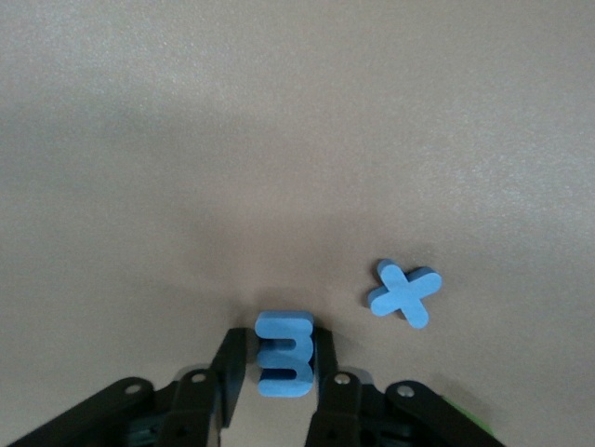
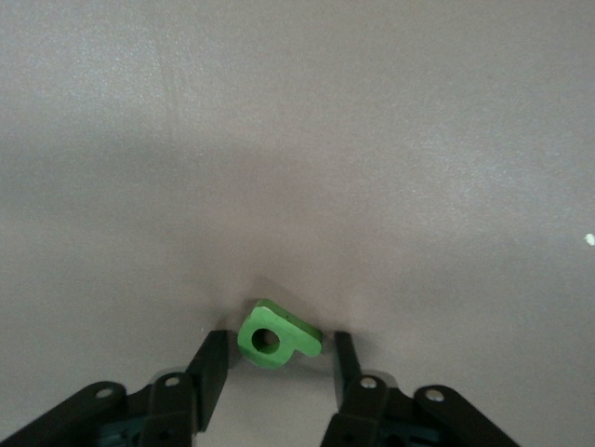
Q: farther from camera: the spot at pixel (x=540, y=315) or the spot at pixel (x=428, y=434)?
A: The spot at pixel (x=540, y=315).
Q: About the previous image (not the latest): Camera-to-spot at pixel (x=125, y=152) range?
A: 142 millimetres.
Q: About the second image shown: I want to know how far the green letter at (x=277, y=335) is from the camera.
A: 149 millimetres.
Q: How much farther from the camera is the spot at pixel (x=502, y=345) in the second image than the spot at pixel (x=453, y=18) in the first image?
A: 21 millimetres.
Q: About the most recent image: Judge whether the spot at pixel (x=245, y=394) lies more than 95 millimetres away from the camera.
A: Yes.
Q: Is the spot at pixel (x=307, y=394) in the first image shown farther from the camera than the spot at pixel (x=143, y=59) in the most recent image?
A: Yes.
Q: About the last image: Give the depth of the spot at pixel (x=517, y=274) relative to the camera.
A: 143 millimetres.
